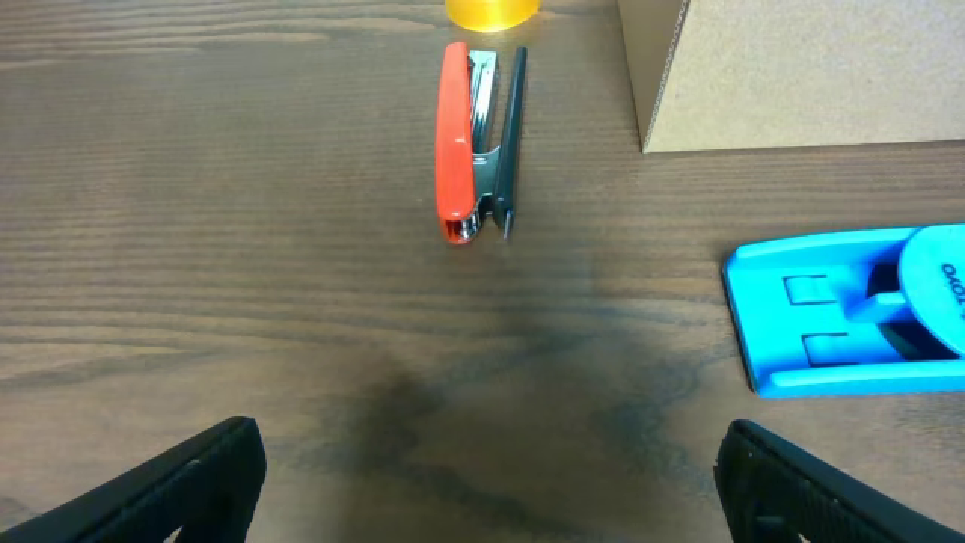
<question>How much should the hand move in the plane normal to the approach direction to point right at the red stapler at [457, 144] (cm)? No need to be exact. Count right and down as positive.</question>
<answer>-1, -3</answer>
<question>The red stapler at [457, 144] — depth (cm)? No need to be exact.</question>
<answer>20</answer>
